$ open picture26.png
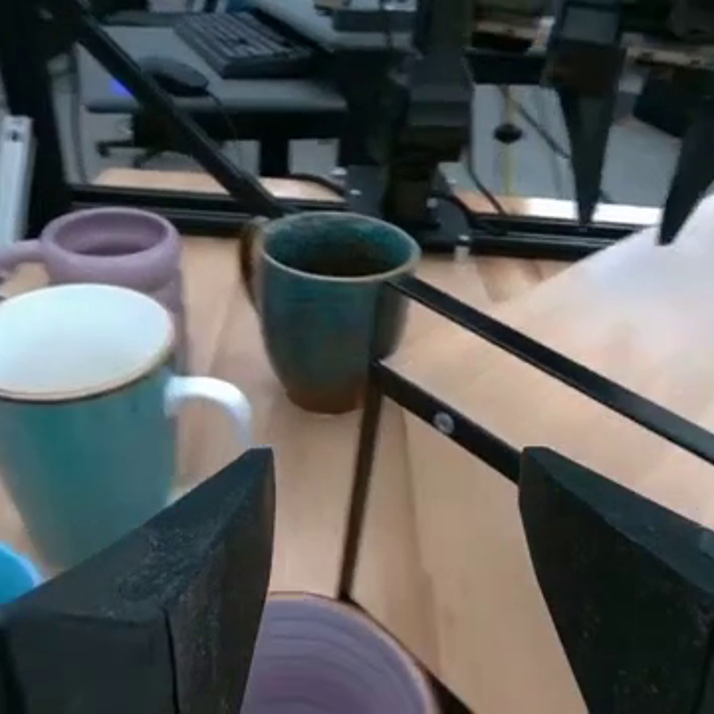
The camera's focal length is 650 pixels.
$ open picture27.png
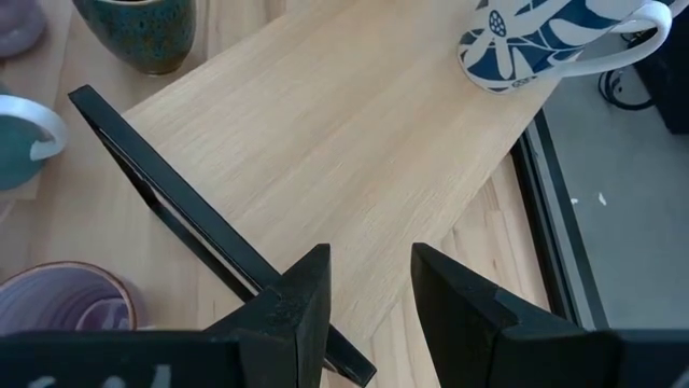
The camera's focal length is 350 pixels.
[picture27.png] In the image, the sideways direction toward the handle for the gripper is left.
